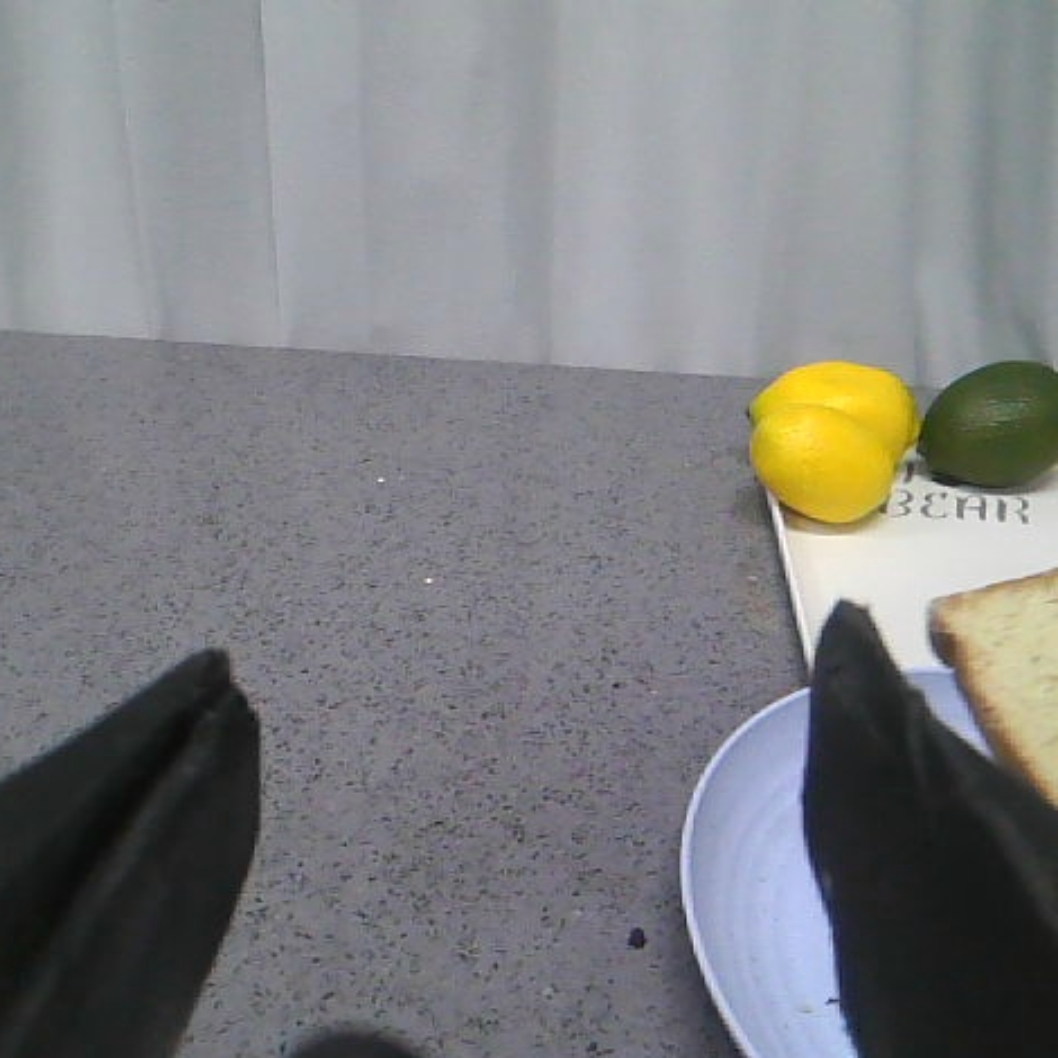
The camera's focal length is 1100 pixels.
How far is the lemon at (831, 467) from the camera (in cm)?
55.0
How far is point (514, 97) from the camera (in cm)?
68.2
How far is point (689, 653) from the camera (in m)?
0.48
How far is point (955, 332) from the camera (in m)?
0.74
